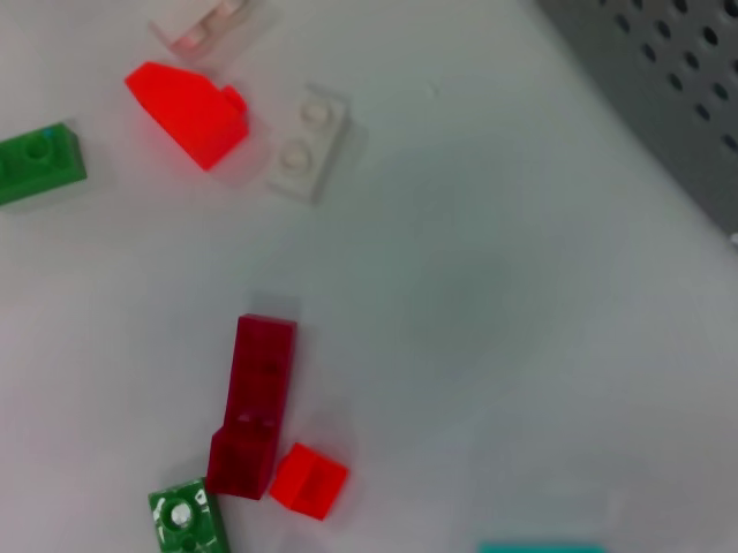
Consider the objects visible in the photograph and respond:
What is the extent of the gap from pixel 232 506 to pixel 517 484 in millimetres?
79

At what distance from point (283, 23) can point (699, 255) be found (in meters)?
0.150

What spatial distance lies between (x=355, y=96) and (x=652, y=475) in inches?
5.64

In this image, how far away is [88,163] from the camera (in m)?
0.222

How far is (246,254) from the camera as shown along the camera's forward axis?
8.41 inches

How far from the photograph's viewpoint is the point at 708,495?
7.60 inches

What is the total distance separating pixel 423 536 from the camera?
19.3 centimetres

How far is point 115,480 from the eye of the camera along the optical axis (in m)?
0.199

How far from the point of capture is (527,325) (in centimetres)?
20.6

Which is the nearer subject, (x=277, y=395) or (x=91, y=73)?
(x=277, y=395)

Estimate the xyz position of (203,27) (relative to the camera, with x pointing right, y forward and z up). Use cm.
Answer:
(-5.6, 22.8, 8.2)

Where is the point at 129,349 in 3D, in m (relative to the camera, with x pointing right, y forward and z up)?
(-0.073, 0.208, -0.020)

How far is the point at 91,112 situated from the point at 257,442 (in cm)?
12.0

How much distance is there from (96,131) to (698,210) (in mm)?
187

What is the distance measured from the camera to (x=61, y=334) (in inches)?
8.24

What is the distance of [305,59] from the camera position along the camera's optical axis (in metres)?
0.229

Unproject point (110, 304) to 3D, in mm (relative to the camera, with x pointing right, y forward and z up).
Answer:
(-80, 211, -7)

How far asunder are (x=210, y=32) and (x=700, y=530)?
210mm

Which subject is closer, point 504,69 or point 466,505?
point 466,505

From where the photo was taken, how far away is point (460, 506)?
19.4cm
